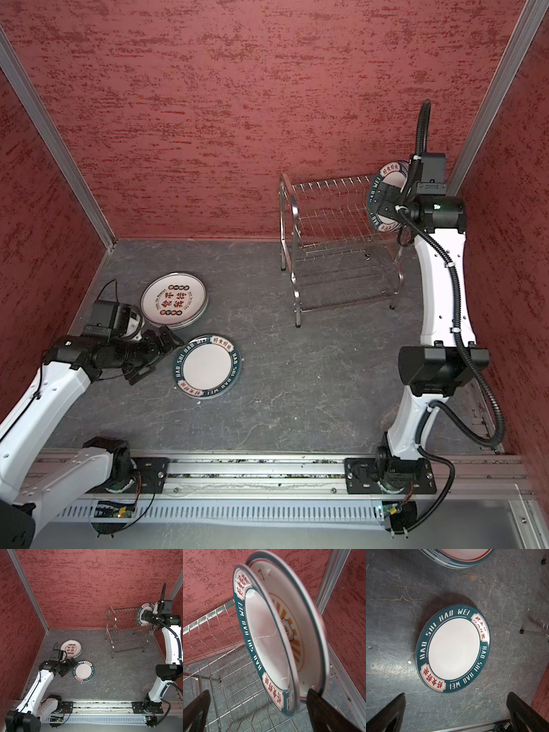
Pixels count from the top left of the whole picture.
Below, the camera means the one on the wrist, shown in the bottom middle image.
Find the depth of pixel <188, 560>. 19.3 centimeters
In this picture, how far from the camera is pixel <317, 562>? 33.3 centimeters
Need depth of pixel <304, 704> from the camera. 41.7 centimeters
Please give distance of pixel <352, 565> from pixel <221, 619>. 43.3 centimeters
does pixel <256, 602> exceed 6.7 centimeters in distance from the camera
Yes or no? yes
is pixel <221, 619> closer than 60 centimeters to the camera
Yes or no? yes
